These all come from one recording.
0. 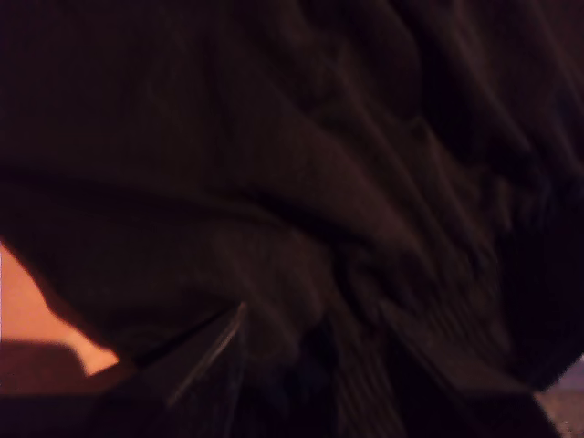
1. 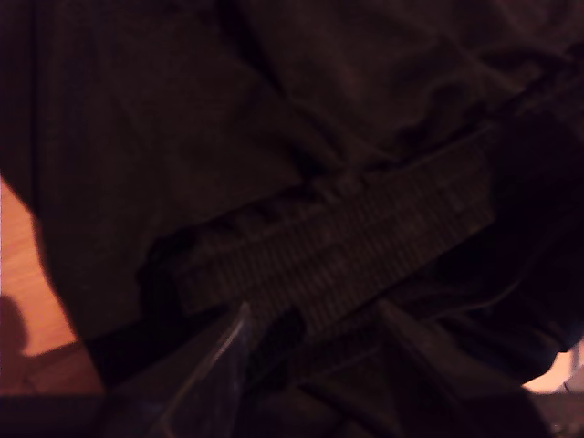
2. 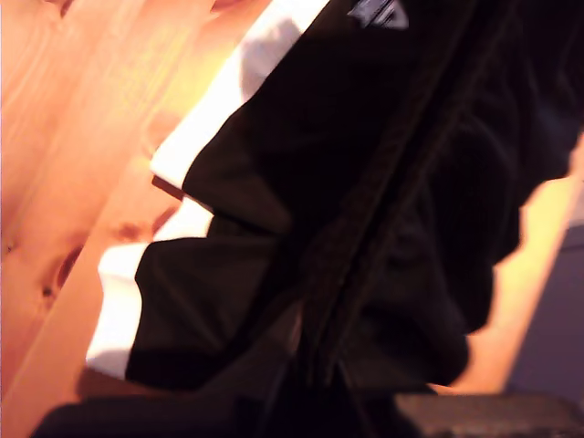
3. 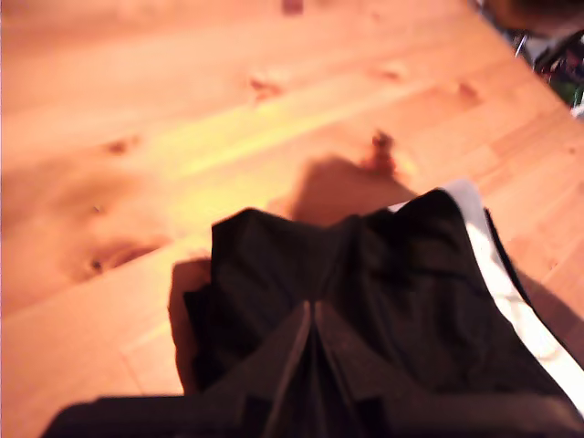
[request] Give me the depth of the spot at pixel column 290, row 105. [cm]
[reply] 40.8
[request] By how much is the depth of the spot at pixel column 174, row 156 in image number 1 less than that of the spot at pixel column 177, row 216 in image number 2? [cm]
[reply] 9.9
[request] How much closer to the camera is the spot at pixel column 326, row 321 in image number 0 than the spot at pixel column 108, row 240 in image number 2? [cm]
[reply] 12.9
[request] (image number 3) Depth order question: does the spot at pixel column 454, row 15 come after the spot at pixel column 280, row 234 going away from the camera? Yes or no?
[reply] yes
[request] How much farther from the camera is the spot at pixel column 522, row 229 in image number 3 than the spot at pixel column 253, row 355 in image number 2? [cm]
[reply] 33.7
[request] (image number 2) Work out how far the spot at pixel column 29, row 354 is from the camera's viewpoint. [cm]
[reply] 30.5
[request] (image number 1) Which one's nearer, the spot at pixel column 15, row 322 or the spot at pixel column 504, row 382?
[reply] spot at pixel column 504, row 382
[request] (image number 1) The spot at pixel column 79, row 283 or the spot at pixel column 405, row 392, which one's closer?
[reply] spot at pixel column 405, row 392
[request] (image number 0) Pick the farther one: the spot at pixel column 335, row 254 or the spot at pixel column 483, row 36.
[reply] spot at pixel column 483, row 36
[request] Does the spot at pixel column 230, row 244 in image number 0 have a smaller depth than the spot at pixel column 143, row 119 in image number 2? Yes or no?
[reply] yes
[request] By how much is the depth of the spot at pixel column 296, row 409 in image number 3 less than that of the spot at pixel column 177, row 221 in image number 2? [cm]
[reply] 19.8
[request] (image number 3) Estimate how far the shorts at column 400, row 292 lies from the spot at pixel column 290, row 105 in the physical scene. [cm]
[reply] 21.6
